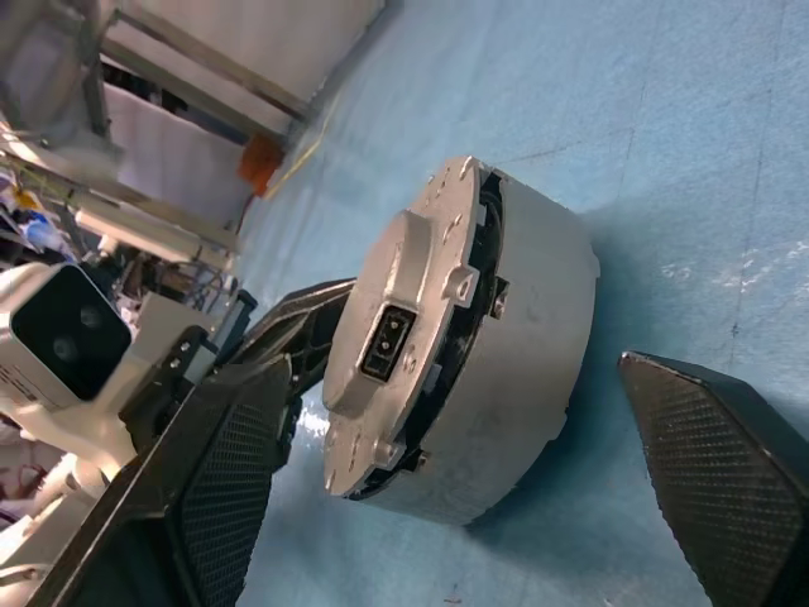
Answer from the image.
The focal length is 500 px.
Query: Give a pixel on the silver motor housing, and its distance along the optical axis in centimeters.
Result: 506,381, 10.5 centimetres
